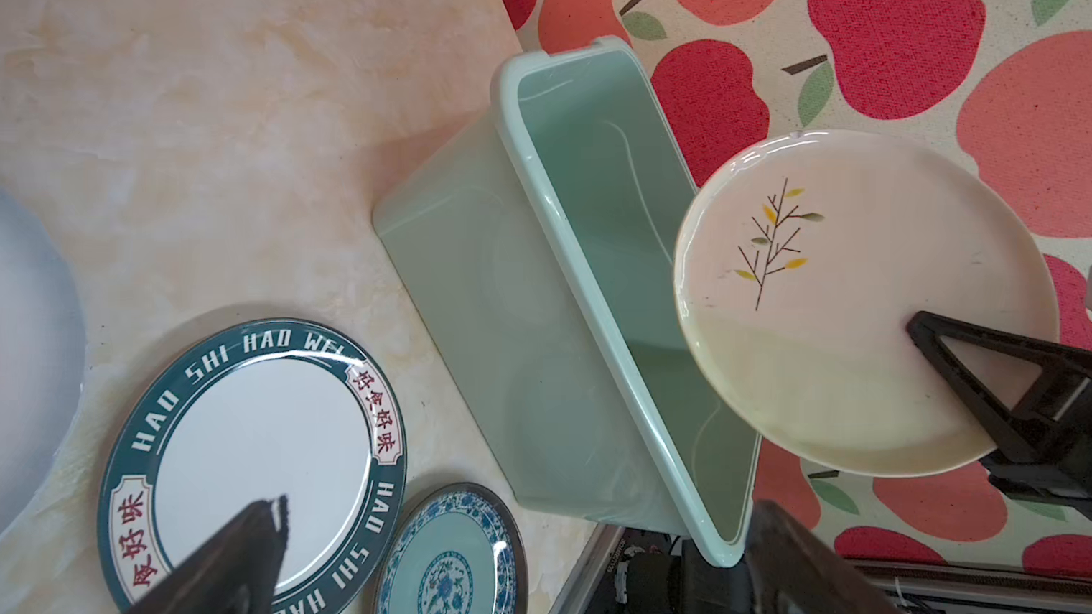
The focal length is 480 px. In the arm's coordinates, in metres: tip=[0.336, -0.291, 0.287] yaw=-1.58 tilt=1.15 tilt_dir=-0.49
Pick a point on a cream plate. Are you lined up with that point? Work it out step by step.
Cream plate: at (836, 233)
Spot straight below the gripper: (159, 513)
Offset right in the picture ≈ 0.278 m
Offset up in the picture ≈ 0.156 m
Picture right, in the arm's axes = (cos(yaw), sin(yaw)) = (cos(-1.58), sin(-1.58)) = (-0.009, -1.000)
Picture up, in the arm's axes = (-sin(yaw), cos(yaw)) = (1.000, -0.009)
Move = offset right × picture right + offset up × picture up = 0.278 × (-0.009, -1.000) + 0.156 × (1.000, -0.009) = (0.153, -0.279) m
Goal = tip + move = (0.336, -0.291) + (0.153, -0.279) = (0.489, -0.570) m
Length of the move = √(0.153² + (-0.279)²) = 0.318 m
Lined up (within 0.02 m)? 0.318 ≥ 0.02, so no
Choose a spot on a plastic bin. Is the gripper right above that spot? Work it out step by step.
Plastic bin: at (530, 225)
Spot straight below the gripper: (159, 513)
Offset right in the picture ≈ 0.131 m
Offset up in the picture ≈ 0.159 m
Picture right, in the arm's axes = (cos(yaw), sin(yaw)) = (cos(-1.58), sin(-1.58)) = (-0.009, -1.000)
Picture up, in the arm's axes = (-sin(yaw), cos(yaw)) = (1.000, -0.009)
Move = offset right × picture right + offset up × picture up = 0.131 × (-0.009, -1.000) + 0.159 × (1.000, -0.009) = (0.158, -0.132) m
Goal = tip + move = (0.336, -0.291) + (0.158, -0.132) = (0.494, -0.423) m
Length of the move = √(0.158² + (-0.132)²) = 0.206 m
Lined up (within 0.02 m)? 0.206 ≥ 0.02, so no
